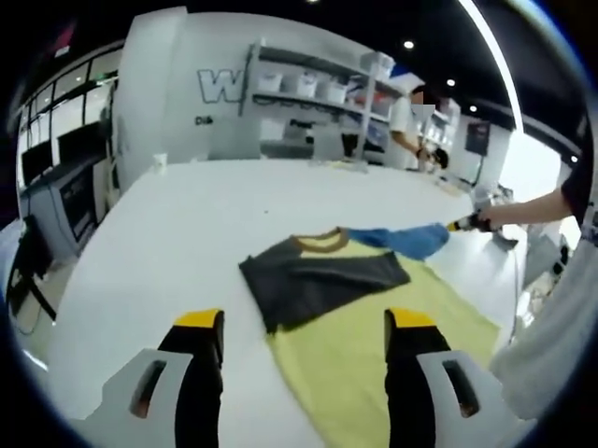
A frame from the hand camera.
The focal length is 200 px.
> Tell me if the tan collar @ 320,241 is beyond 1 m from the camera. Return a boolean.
false
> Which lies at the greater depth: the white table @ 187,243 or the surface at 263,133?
surface at 263,133
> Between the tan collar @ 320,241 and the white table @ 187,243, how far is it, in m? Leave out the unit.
0.277
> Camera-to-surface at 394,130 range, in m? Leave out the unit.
1.363
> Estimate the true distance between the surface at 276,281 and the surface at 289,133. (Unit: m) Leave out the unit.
2.719
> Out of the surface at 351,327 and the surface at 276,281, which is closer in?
surface at 351,327
